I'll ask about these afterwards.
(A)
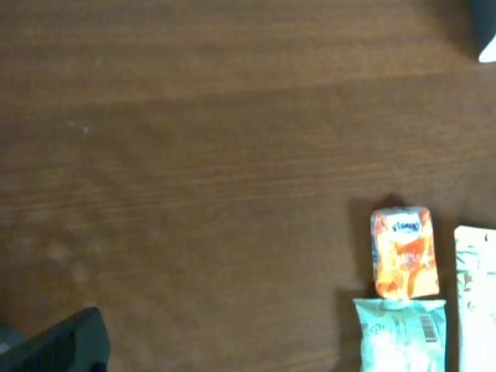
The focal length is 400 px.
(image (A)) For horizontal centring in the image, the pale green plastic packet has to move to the left.
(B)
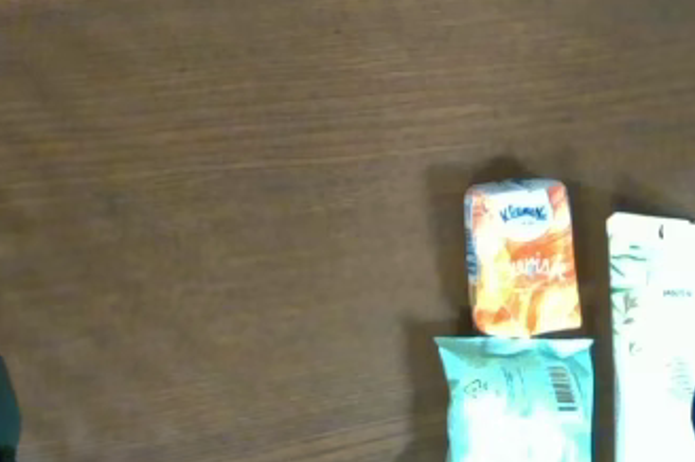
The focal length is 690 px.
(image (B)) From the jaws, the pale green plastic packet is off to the right as seen in the photo.
